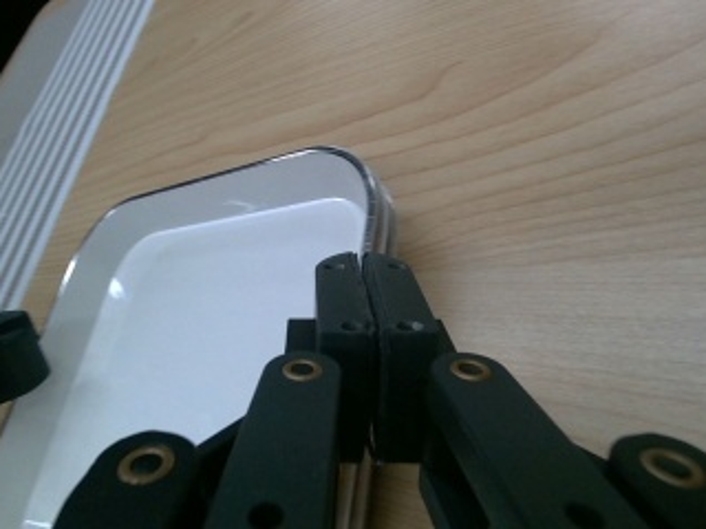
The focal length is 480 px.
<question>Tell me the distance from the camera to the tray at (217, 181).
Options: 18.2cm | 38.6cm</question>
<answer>18.2cm</answer>
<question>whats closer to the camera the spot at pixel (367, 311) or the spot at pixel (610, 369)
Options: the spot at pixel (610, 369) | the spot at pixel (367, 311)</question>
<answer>the spot at pixel (367, 311)</answer>
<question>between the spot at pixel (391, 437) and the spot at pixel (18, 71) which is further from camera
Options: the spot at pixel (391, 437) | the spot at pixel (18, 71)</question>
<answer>the spot at pixel (18, 71)</answer>
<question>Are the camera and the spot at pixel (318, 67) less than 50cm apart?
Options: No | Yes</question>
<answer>Yes</answer>
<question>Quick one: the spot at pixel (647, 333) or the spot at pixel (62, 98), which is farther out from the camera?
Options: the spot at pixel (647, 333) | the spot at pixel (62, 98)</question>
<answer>the spot at pixel (62, 98)</answer>
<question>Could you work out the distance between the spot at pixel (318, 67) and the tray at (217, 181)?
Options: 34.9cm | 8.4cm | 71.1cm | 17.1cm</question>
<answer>8.4cm</answer>
